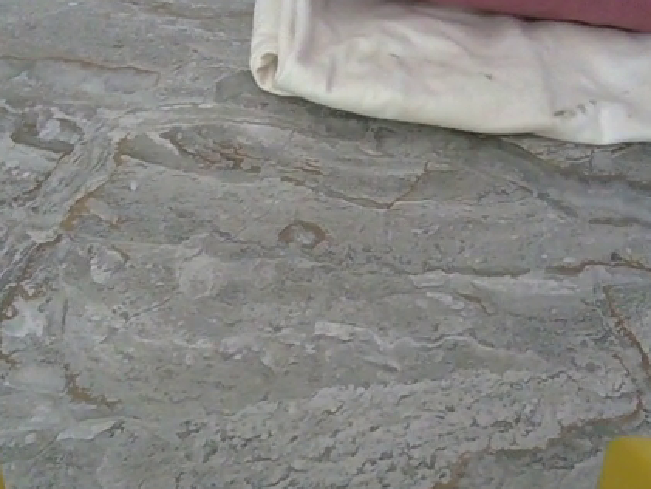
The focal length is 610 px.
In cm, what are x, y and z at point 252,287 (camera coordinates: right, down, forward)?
(-2.2, 1.3, 18.3)

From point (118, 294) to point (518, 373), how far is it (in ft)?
0.39

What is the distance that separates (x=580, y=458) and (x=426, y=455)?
40 millimetres

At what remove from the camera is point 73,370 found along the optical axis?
16.1 centimetres

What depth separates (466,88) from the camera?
0.739 feet

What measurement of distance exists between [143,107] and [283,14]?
2.63 inches

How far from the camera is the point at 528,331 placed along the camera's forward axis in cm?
18.1

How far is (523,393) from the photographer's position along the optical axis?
16.8 cm

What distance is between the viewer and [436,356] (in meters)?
0.17

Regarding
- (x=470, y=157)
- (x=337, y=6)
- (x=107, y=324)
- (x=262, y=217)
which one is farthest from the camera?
(x=337, y=6)

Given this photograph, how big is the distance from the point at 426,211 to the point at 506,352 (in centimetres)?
5.6

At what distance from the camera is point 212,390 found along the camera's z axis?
0.16 metres

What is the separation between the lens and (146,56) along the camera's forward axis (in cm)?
24.9

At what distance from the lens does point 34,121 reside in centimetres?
22.0

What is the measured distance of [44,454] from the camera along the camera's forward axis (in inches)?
5.79

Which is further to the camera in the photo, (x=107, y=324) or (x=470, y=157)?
(x=470, y=157)

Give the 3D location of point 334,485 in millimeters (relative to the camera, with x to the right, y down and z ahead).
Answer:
(2, 59, 149)

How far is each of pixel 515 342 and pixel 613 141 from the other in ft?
0.33

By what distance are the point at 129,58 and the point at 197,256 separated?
10.9 centimetres

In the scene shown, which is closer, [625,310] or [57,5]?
[625,310]

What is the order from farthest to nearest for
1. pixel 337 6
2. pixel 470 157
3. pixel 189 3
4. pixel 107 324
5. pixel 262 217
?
pixel 189 3 > pixel 337 6 > pixel 470 157 > pixel 262 217 > pixel 107 324

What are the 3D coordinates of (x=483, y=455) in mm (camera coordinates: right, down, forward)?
(40, 54, 157)

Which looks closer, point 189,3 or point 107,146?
point 107,146
